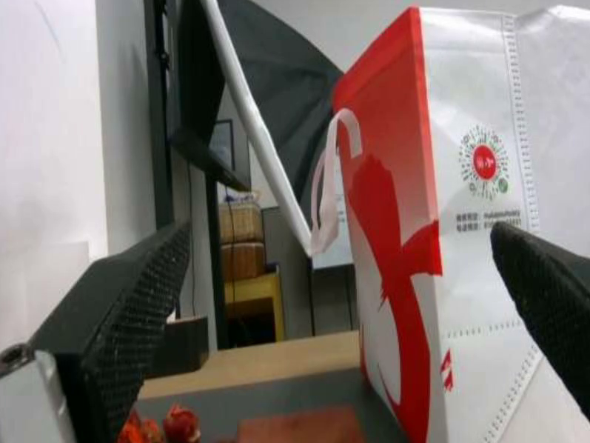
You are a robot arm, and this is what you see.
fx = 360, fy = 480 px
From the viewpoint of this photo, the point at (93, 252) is 92.4 centimeters away.
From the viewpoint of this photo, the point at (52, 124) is 93.3 centimeters away.
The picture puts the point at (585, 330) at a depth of 8.2 centimeters.
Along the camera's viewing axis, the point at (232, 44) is 103.9 centimeters out.
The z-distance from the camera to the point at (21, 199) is 93.6 centimeters.
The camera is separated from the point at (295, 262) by 349.6 centimeters.
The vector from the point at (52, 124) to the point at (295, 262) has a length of 268.2 centimeters.
